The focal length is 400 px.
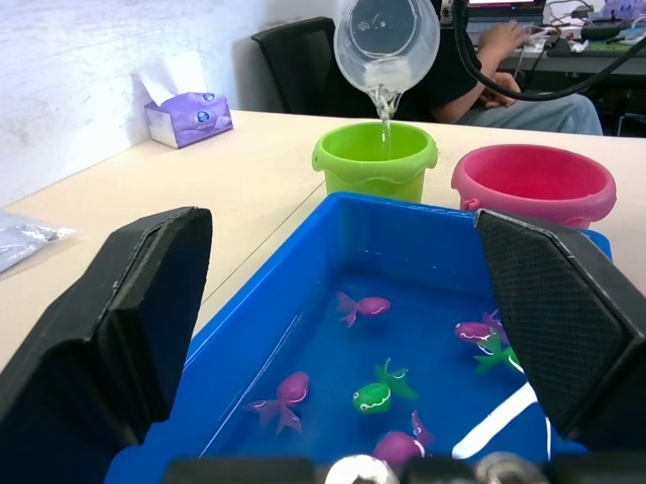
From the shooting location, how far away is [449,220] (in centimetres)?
27.8

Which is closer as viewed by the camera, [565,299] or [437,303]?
[565,299]

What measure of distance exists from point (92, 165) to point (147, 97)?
0.17m

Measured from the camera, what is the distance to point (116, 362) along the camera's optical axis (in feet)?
0.20

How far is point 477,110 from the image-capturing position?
0.99 meters

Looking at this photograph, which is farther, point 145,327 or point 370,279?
point 370,279

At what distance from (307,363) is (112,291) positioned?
0.22m

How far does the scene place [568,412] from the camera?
0.07 metres

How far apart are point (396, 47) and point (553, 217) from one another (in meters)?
0.23

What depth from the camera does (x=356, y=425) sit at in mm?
224

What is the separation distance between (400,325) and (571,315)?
23.0 centimetres

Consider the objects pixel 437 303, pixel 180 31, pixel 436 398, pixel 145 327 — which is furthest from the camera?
pixel 180 31

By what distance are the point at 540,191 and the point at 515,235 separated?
30.8 cm

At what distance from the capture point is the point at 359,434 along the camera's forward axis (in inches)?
8.63

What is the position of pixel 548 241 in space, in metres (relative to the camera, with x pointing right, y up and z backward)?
(0.041, 0.000, -0.071)

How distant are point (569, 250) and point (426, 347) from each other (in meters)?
0.21

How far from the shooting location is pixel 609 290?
60 mm

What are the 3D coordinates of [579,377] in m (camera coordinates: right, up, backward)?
(0.042, -0.022, -0.064)

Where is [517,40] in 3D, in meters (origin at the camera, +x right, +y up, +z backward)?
(0.493, 0.513, -0.996)

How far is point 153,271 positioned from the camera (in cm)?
6.4

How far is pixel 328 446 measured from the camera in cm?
21.4

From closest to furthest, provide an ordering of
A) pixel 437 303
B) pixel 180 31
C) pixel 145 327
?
1. pixel 145 327
2. pixel 437 303
3. pixel 180 31
